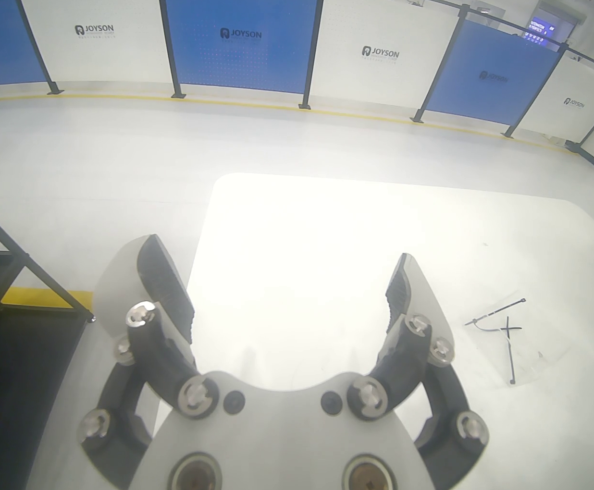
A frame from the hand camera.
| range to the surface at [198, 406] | 5.6 cm |
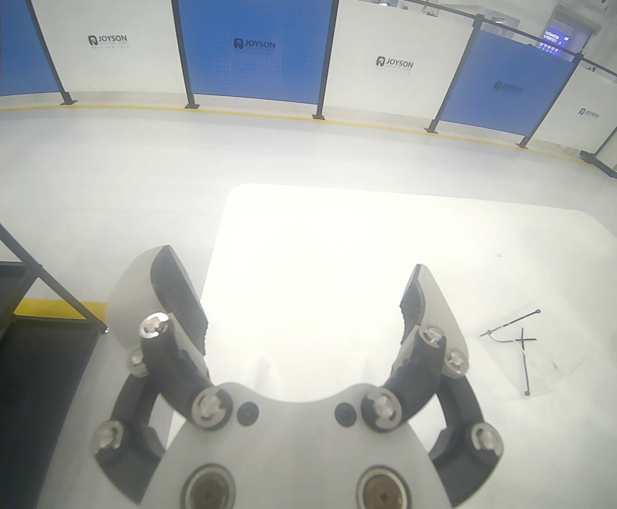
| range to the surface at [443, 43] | 217.5 cm |
